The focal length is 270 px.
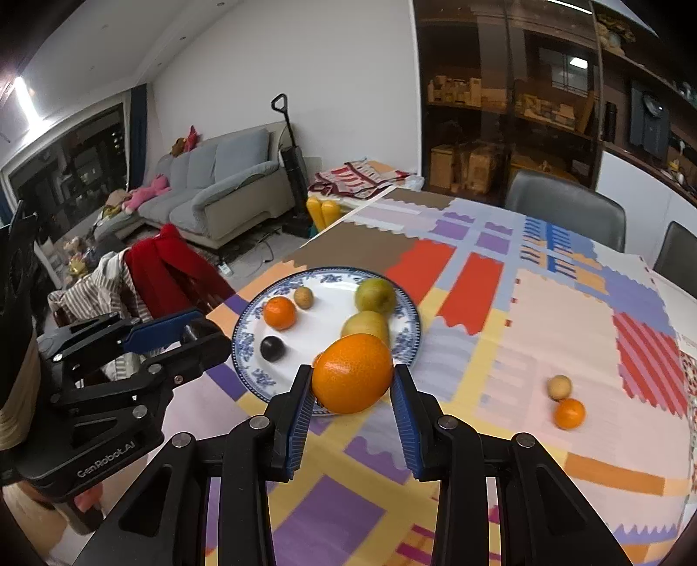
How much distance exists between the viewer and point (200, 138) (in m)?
2.44

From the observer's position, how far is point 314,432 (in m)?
0.22

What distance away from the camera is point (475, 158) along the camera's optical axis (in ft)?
3.57

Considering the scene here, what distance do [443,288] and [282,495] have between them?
1.021 ft

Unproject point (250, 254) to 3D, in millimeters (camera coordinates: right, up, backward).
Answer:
(-778, 345, -1919)

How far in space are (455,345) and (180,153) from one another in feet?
12.74

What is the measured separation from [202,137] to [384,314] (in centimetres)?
340.7

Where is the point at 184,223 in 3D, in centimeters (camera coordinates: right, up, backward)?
(-132.5, 60.4, -174.9)

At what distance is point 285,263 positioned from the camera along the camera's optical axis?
423 mm

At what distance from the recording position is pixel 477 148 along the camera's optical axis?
3.544ft

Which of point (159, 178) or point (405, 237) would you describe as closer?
point (405, 237)

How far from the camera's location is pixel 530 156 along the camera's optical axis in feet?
3.02

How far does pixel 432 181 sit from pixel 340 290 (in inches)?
46.61

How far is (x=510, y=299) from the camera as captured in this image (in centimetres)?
32.7

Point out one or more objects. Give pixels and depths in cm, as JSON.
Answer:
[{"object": "patchwork tablecloth", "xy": [557, 322], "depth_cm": 28.3}, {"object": "small tan fruit", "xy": [559, 386], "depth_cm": 19.9}, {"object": "small dark plum", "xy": [272, 348], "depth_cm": 27.1}]

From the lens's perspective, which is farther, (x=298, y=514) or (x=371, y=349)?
(x=298, y=514)

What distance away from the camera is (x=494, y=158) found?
1.03m

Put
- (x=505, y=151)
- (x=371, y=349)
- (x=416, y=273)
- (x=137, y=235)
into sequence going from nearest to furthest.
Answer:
(x=371, y=349) → (x=416, y=273) → (x=505, y=151) → (x=137, y=235)
